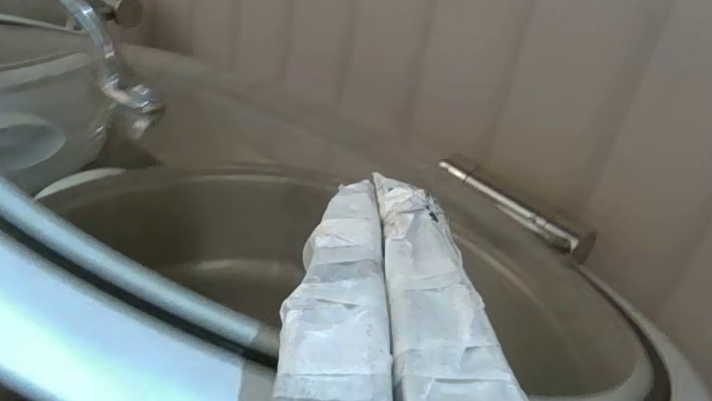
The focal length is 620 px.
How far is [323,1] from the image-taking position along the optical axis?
20.35 inches

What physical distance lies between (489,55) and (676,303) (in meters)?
0.199

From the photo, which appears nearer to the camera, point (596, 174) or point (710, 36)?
point (710, 36)

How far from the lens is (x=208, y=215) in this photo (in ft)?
1.347

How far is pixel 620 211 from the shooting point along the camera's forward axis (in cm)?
39.4

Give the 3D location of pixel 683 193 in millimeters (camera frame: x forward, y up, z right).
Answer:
(367, 4, 191)

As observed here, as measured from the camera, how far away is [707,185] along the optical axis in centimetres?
35.8

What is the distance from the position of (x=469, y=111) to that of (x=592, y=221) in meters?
0.114

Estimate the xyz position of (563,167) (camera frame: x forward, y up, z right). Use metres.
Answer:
(0.413, 0.021, 0.136)

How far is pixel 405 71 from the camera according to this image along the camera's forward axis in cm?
47.8

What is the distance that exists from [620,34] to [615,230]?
12.0cm

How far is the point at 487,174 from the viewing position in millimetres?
440

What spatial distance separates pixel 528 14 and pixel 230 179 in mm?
219

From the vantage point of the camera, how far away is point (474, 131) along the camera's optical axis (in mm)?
451

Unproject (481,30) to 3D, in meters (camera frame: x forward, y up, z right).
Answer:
(0.428, 0.115, 0.084)

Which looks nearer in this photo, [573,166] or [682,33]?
[682,33]

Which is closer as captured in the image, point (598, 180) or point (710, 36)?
point (710, 36)

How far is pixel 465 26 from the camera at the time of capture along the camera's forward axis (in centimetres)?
43.5

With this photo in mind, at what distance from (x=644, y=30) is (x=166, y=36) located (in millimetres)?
499

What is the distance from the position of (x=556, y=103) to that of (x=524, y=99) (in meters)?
0.022

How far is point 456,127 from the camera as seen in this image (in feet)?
1.510
